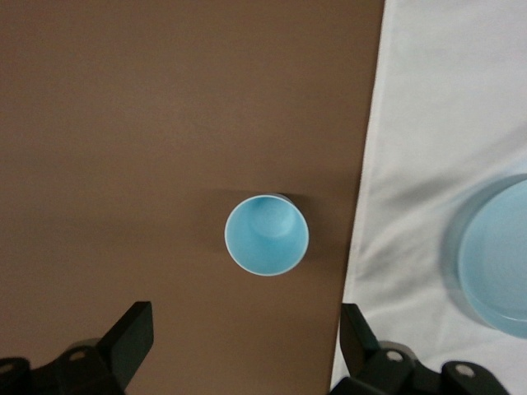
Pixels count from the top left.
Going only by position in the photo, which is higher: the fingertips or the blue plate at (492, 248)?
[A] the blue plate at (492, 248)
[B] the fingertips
A
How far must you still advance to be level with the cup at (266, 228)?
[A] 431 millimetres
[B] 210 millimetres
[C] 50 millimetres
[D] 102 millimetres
B
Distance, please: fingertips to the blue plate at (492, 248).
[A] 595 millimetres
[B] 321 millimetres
B
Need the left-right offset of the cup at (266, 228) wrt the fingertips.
Right 10 millimetres
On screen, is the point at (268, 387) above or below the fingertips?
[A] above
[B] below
B
